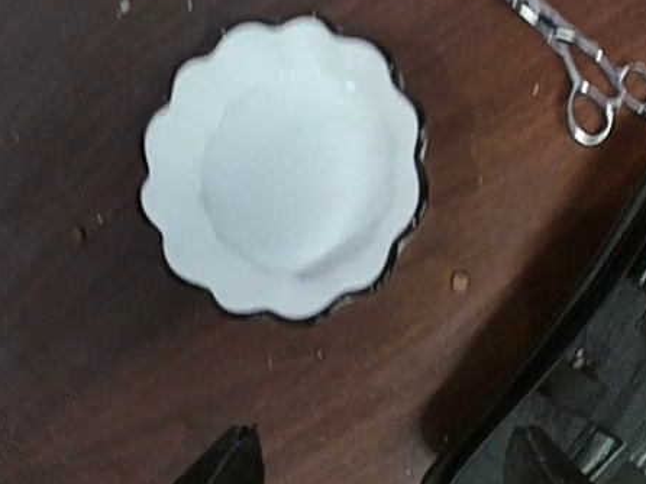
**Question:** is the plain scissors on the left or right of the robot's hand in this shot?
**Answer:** right

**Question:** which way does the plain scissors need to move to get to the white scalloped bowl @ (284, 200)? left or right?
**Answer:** left

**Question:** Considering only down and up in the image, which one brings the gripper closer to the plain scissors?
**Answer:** up

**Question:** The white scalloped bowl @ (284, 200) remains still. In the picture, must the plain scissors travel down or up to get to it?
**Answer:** down

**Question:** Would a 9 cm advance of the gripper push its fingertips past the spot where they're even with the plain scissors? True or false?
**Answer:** false

